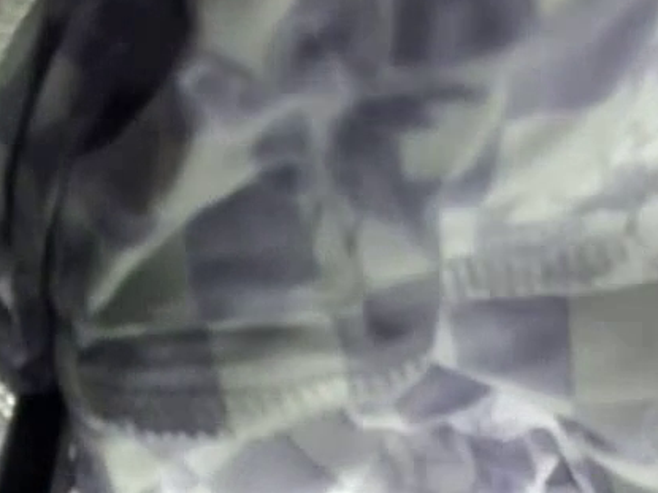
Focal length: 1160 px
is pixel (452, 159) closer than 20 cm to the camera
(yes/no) Yes
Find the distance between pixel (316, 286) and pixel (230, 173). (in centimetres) About 1.5 cm
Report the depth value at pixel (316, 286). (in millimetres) About 120 mm
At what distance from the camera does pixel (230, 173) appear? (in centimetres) About 11.7 cm
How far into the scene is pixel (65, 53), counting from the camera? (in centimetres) About 12.3 cm
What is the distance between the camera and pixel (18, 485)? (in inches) About 4.9 in
